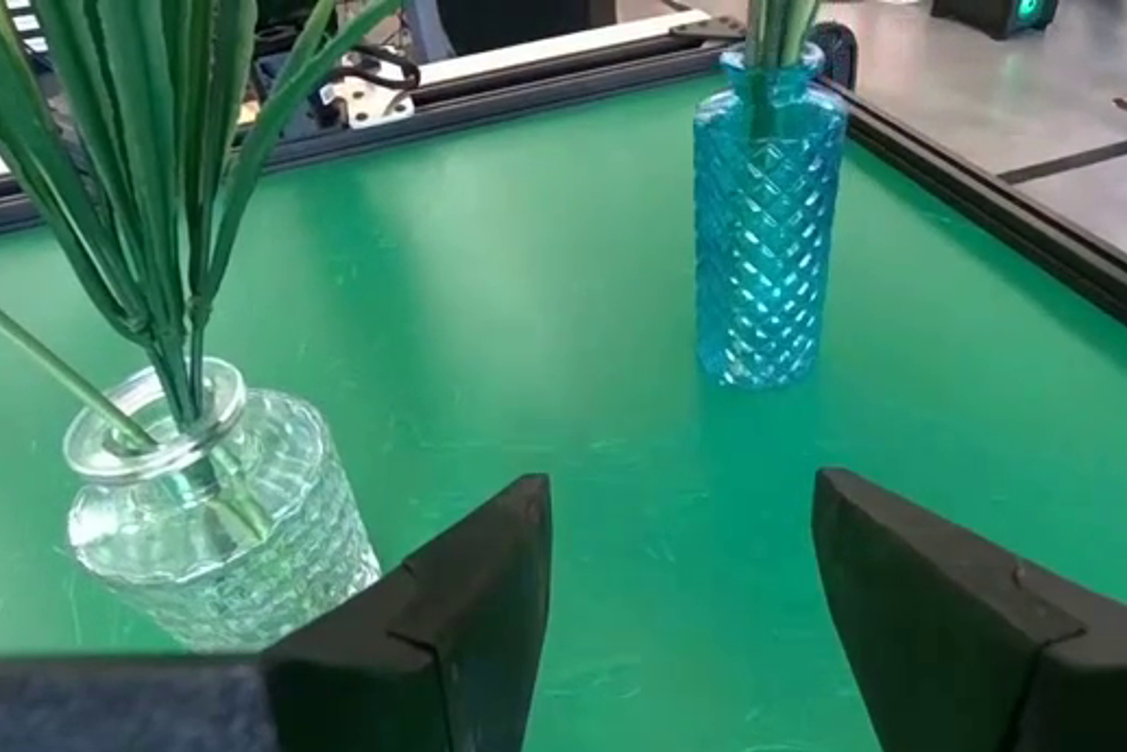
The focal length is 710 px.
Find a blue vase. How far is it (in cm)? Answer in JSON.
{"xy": [770, 219], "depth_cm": 25.7}
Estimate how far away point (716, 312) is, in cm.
29.4
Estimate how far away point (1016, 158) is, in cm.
211.0
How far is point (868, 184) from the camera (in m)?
0.43
